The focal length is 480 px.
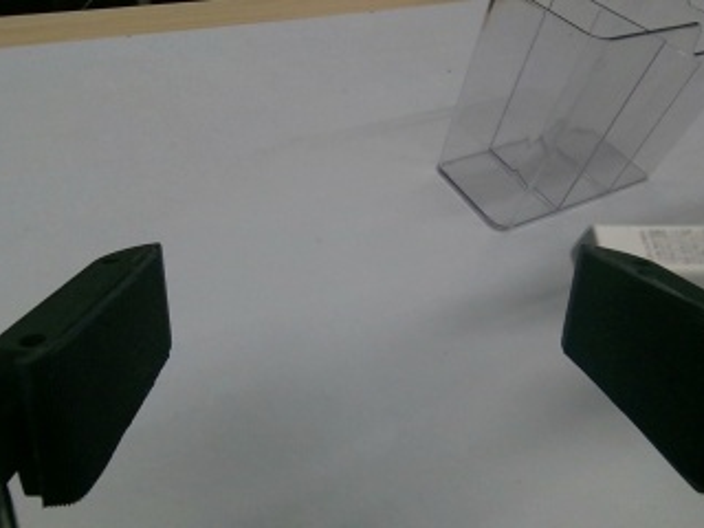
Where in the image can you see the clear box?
(575,108)

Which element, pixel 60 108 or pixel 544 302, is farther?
pixel 60 108

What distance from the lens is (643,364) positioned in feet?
0.276

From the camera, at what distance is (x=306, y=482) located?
0.162 meters

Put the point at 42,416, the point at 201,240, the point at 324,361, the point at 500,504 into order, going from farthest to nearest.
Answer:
1. the point at 201,240
2. the point at 324,361
3. the point at 500,504
4. the point at 42,416

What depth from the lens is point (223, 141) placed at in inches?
10.87

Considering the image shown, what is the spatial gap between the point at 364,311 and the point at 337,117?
149mm

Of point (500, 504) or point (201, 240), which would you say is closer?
point (500, 504)

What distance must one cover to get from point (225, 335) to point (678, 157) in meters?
0.316

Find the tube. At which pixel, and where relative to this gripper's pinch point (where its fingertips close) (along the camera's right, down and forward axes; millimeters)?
(696, 243), offset (108, -14, 46)

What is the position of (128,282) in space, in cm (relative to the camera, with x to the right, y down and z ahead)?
(-3.8, 0.3, 7.9)

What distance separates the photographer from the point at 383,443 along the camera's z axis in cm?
17.5

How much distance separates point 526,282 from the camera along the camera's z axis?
0.769 ft

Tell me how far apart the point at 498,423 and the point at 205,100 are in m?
0.252

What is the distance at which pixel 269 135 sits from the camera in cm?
28.5

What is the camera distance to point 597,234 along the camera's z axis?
161 millimetres

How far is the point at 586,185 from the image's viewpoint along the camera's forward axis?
10.38 inches

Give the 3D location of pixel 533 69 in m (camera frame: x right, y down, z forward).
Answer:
(0.079, -0.085, 0.210)

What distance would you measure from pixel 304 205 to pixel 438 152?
97 mm
